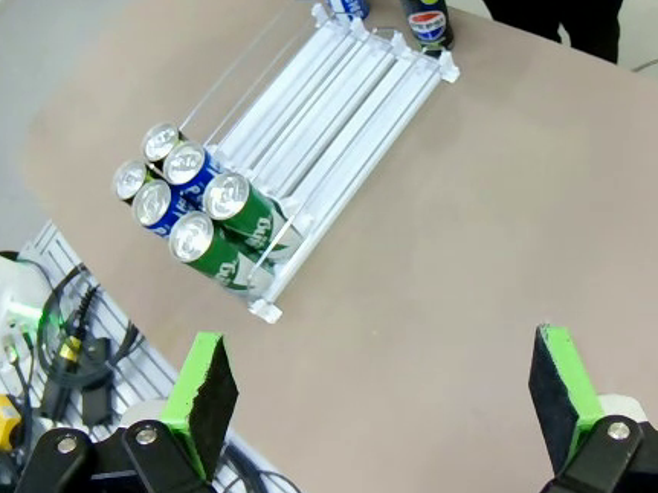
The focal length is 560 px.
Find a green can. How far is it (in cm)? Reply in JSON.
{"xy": [235, 205], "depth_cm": 51.3}
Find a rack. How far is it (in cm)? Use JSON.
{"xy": [321, 95], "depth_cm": 72.5}
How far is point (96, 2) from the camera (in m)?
2.689
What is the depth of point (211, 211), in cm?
51.5
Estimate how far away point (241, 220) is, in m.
0.520
